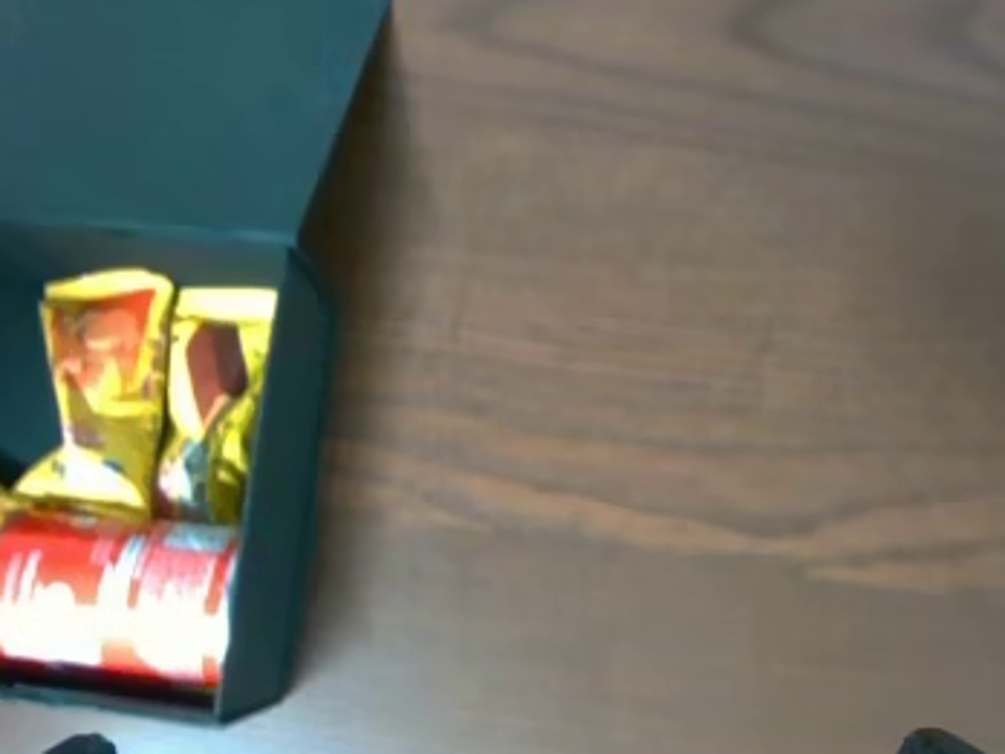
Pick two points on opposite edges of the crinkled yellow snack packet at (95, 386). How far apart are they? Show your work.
Actual size ≈ 4.3 cm
Edges: (56, 383), (160, 391)
Size in the image = sqrt((160 - 56)^2 + (391 - 383)^2) = 104 px
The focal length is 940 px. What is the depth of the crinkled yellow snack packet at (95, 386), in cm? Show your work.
Distance = focal length * actual size / size in the image = 940 * 4.3 / 104 = 38.9 cm
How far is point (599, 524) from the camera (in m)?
0.41
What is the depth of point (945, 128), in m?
0.43
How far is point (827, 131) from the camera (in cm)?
43.8
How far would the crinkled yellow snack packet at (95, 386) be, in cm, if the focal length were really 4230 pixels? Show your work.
Distance = focal length * actual size / size in the image = 4230 * 4.3 / 104 = 174.9 cm
